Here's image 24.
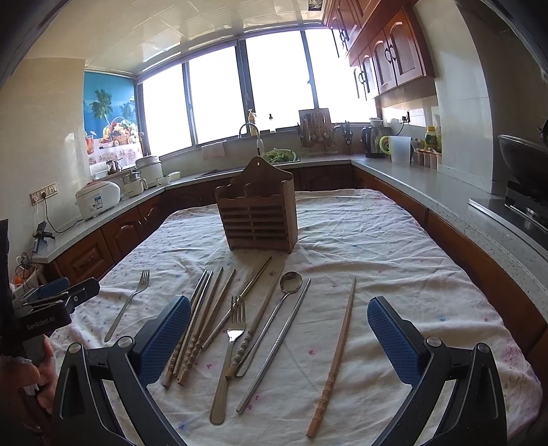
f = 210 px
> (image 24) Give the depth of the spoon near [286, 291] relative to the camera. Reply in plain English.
About 30.5 centimetres.
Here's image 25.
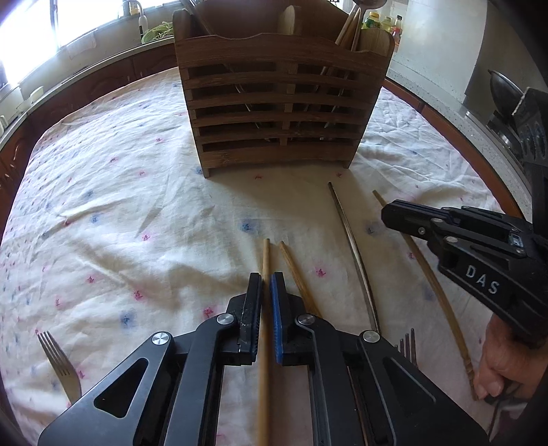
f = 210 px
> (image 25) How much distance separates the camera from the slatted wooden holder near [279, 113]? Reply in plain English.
That's 13.6 centimetres.
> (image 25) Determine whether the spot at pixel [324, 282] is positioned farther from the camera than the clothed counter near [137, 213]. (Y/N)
N
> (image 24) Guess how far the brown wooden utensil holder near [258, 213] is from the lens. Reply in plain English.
Approximately 39.5 centimetres.
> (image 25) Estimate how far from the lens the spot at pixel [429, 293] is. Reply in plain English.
Close to 12.3 centimetres.
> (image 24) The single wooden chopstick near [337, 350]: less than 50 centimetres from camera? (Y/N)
Y
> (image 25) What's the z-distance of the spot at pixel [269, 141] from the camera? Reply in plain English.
The depth is 16.2 centimetres.
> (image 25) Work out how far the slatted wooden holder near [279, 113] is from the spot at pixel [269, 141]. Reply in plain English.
Approximately 2.9 centimetres.
